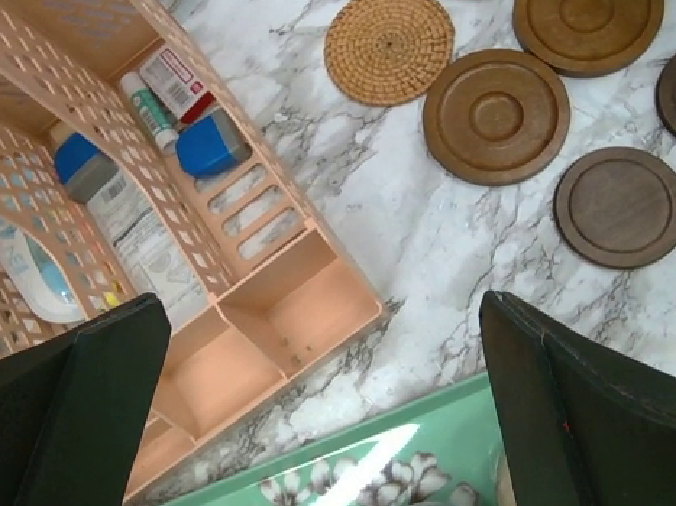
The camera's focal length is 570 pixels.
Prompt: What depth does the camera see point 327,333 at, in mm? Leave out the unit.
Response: 432

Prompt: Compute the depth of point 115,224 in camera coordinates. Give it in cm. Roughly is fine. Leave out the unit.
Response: 48

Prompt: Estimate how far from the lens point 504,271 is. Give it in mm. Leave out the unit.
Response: 413

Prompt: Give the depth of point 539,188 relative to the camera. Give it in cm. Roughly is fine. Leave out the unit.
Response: 42

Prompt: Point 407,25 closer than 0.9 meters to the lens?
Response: yes

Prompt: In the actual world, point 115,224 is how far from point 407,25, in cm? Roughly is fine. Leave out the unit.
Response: 29

